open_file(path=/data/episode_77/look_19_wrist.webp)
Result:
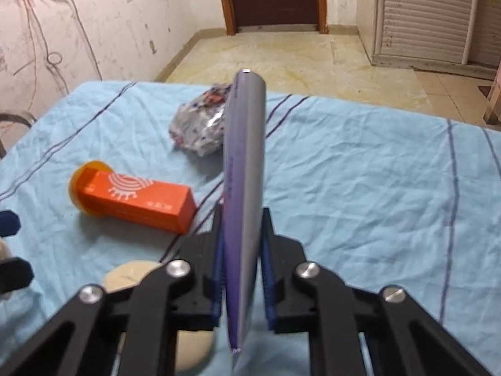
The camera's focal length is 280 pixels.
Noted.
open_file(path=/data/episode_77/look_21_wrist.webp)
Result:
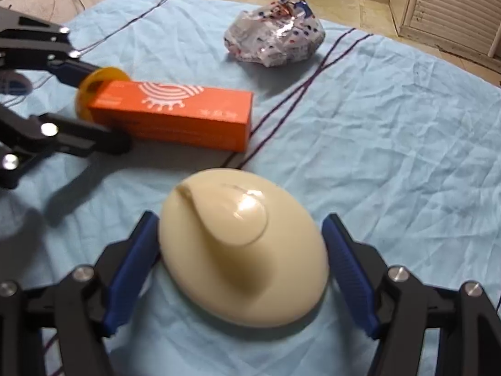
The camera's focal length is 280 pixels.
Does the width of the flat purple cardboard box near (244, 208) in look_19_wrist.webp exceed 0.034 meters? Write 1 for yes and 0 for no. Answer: 0
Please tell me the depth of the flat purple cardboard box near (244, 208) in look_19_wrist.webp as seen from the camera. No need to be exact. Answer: Around 0.09 meters.
